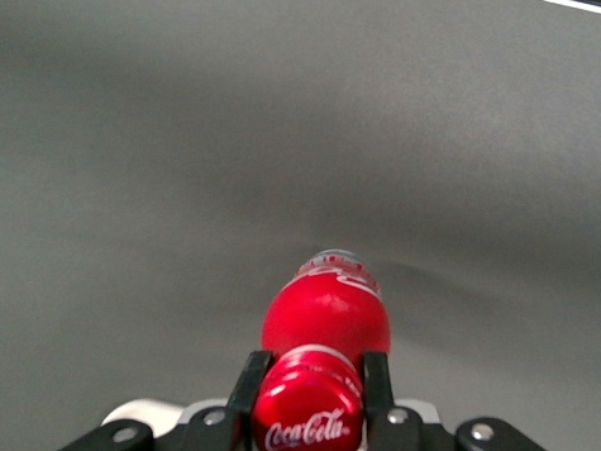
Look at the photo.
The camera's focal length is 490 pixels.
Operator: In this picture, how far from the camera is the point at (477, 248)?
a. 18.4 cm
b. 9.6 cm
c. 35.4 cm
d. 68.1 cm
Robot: c.
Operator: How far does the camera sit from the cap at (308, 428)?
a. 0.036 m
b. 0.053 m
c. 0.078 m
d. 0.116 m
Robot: d.
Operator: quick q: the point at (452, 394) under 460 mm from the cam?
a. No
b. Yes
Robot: b.
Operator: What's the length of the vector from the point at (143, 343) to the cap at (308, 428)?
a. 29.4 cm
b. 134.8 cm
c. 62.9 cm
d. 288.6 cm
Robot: a.
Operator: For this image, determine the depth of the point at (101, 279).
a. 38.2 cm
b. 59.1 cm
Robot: a.
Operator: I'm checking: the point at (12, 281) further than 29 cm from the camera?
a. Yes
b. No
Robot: a.
